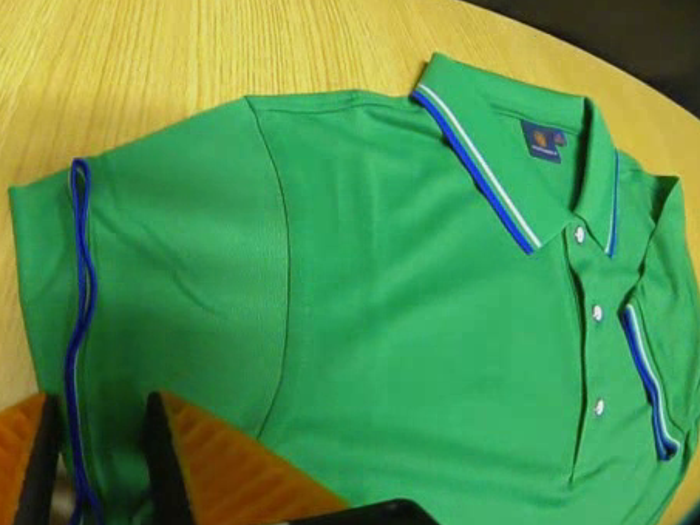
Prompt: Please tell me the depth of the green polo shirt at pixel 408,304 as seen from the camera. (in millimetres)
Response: It's roughly 190 millimetres from the lens.

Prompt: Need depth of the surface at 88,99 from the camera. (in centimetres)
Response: Close to 17.0 centimetres.

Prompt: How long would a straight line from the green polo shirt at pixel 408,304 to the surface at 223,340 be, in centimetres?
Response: My estimate is 7.3 centimetres.

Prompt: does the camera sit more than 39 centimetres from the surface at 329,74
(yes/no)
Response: no

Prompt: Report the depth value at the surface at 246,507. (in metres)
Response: It's roughly 0.091 metres from the lens.

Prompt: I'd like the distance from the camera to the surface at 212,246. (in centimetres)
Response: Roughly 16.6 centimetres.

